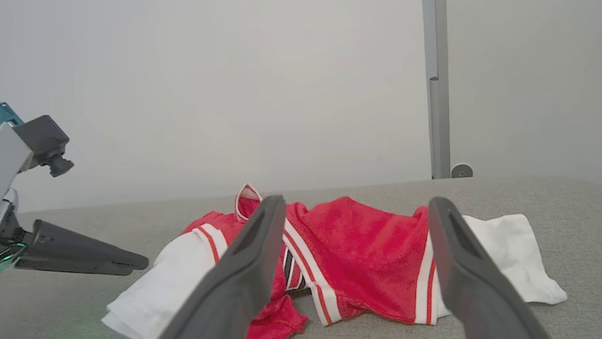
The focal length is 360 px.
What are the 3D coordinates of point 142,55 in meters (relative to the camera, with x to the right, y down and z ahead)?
(-0.288, -0.209, 0.686)

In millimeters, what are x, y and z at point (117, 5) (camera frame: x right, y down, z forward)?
(-319, -287, 653)

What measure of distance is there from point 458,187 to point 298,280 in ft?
0.89

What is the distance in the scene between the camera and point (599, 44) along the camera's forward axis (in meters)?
0.56

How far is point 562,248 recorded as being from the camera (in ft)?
1.10

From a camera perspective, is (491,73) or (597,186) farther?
(491,73)

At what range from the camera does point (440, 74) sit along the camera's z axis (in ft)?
2.05

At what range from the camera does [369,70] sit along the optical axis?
24.60 inches

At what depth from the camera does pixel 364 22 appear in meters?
0.59

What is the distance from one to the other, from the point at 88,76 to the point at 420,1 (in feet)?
2.05

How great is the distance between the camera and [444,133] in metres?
0.68

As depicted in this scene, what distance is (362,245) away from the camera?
0.30 m

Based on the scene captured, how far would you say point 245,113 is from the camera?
702 millimetres

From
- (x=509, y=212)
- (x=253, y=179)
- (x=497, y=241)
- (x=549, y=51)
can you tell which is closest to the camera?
(x=497, y=241)

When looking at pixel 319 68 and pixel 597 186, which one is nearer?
pixel 597 186

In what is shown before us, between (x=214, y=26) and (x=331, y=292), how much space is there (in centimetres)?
51.7

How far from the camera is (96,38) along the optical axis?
2.253ft

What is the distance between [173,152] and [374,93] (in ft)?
1.37

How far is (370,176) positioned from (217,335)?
0.66 meters

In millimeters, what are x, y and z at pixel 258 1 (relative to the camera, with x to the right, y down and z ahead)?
(-72, -283, 605)

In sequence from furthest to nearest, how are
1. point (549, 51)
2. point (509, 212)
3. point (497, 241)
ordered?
1. point (549, 51)
2. point (509, 212)
3. point (497, 241)

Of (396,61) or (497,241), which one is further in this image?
(396,61)

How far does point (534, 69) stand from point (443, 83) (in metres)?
0.17
